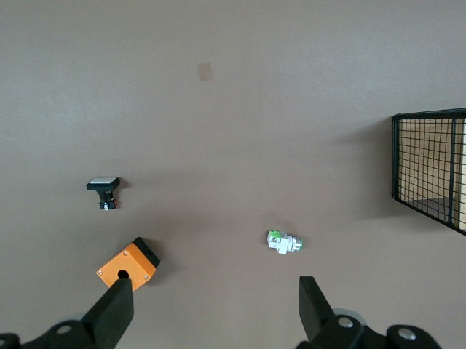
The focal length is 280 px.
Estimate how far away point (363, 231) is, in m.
0.546
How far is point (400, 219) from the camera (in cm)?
53.8
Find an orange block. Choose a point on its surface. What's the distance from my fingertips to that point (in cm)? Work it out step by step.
Where the fingertips would meet: pixel (217, 284), depth: about 16.4 cm
Orange block: pixel (135, 263), depth: about 50.3 cm
Ahead = object depth - fingertip depth = 50.3 - 16.4 = 33.9 cm
Right of the fingertips: about -16.9 cm
Down from the fingertips: about 9.2 cm
Total distance = sqrt(ahead^2 + right^2 + down^2) = sqrt(33.9^2 + (-16.9)^2 + 9.2^2) = 39.0 cm
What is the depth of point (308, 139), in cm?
51.4
